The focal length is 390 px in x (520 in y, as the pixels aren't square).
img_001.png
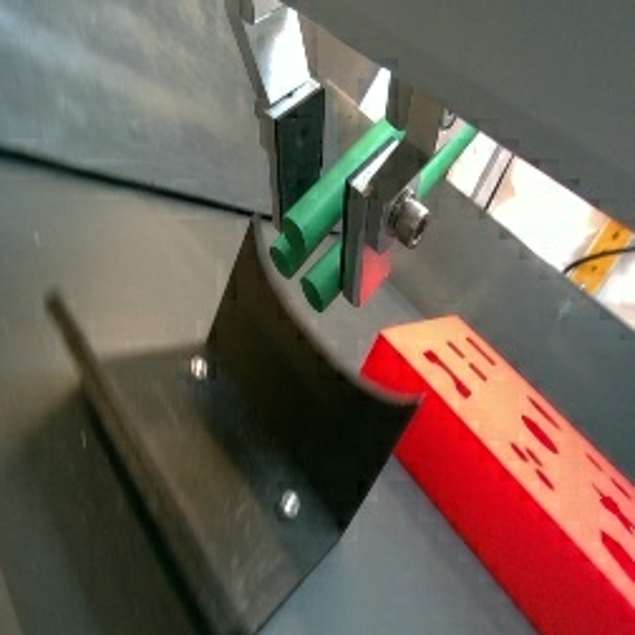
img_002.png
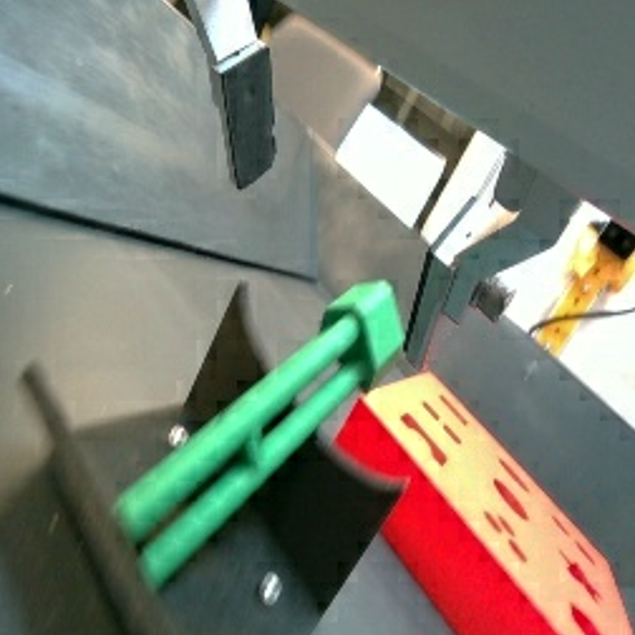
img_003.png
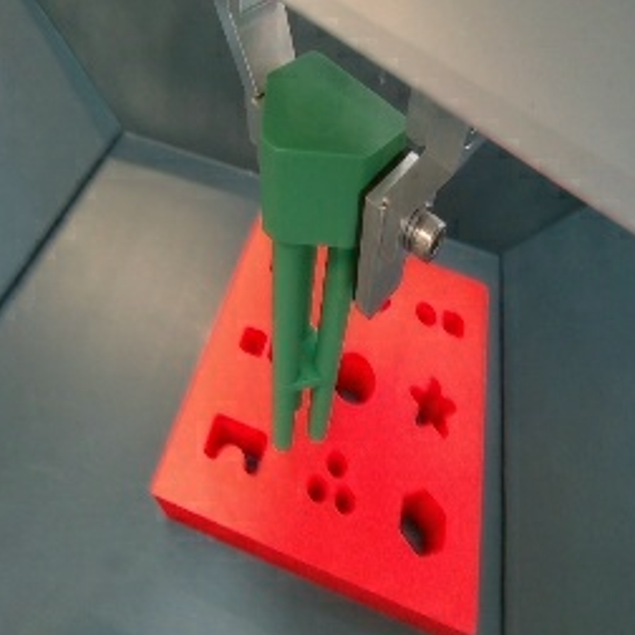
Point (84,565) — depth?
0.290 m

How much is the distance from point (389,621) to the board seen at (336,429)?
0.115 m

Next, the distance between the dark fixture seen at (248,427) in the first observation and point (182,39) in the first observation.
0.350 m

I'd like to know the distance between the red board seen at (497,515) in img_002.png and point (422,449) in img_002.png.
0.072 m

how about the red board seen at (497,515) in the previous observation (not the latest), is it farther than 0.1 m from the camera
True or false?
True

